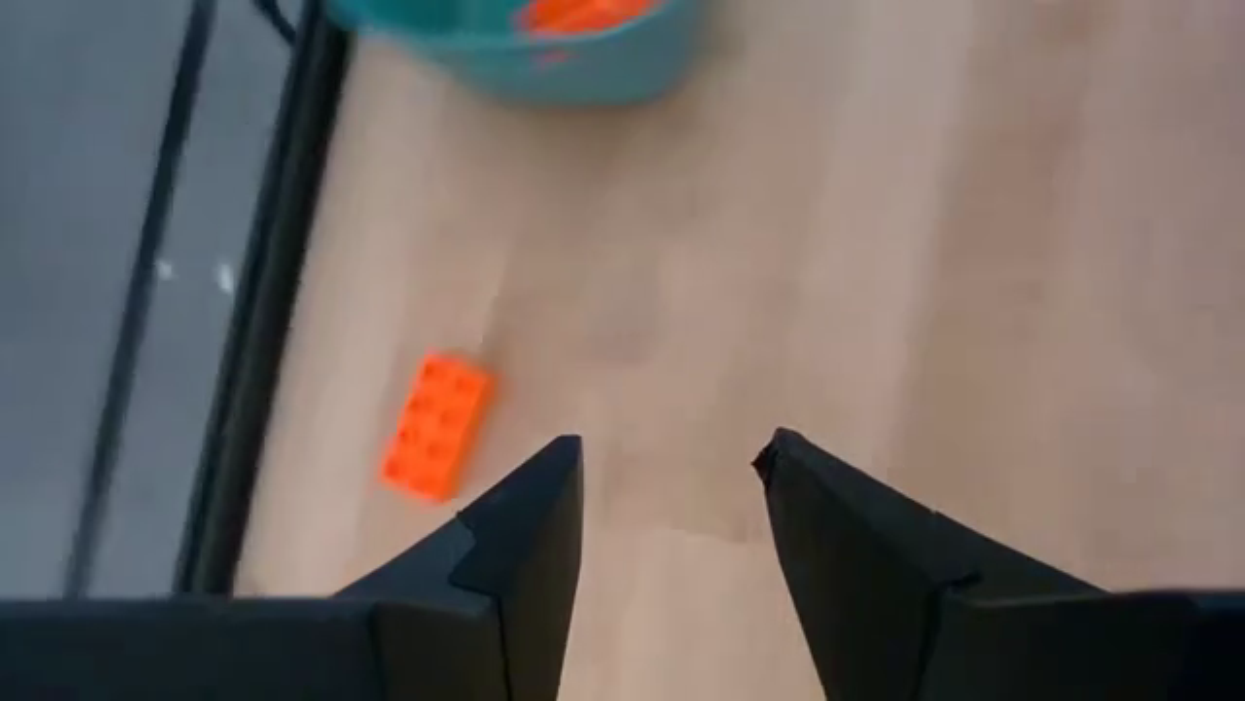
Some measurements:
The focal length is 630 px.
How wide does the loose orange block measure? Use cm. Approximately 3.5 centimeters.
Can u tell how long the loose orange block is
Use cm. Roughly 6.7 centimeters at its longest.
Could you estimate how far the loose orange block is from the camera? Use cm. Approximately 28.1 centimeters.
